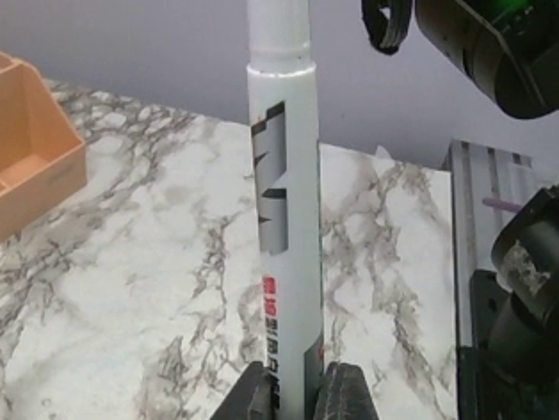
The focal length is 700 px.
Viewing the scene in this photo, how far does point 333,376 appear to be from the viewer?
128mm

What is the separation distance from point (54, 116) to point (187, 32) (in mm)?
187

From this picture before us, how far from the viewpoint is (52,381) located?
1.495 feet

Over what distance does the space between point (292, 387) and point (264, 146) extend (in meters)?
0.043

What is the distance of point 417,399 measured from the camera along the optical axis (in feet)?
1.597

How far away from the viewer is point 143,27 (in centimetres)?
73.3

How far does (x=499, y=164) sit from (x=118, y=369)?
0.471 metres

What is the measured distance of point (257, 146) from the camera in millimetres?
105

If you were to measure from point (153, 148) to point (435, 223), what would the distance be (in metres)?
0.274

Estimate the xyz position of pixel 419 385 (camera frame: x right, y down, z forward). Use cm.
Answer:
(10.3, 12.9, 49.7)

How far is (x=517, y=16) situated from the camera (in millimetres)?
252

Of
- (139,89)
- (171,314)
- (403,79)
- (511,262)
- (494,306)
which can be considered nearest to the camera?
(511,262)

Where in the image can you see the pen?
[283,196]

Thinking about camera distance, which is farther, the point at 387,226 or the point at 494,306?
the point at 387,226

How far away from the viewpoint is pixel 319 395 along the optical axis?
0.121 metres

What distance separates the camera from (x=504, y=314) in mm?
492

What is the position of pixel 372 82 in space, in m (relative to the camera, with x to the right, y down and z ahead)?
(0.097, -0.129, 0.731)

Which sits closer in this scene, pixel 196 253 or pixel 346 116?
pixel 196 253
